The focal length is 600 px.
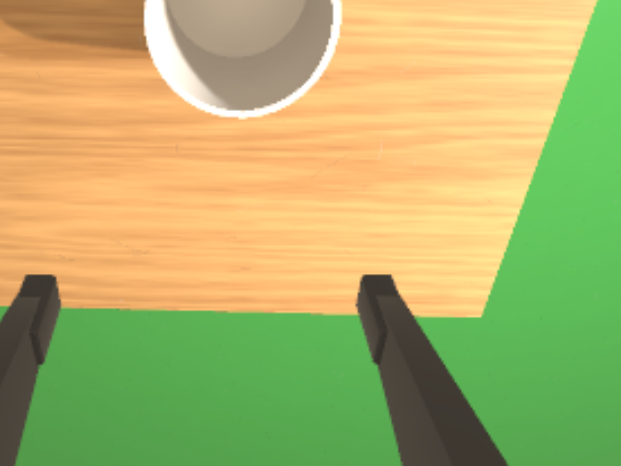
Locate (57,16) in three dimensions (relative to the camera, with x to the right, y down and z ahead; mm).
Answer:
(-127, -109, 284)

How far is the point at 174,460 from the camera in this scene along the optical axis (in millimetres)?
1843

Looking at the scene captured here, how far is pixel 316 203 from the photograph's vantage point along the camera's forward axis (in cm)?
36.5

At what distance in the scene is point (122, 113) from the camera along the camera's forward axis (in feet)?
1.038

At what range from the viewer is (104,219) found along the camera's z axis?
351 mm

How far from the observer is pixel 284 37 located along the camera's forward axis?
0.996 feet

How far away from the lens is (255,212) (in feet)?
1.191

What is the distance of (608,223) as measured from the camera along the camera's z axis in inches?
60.24

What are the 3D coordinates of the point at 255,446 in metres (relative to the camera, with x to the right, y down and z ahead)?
(-0.178, 0.668, 1.847)

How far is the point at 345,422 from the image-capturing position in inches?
71.90

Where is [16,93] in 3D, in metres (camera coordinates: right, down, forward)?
(-0.158, -0.075, 0.301)

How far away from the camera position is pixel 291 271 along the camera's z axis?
391 millimetres
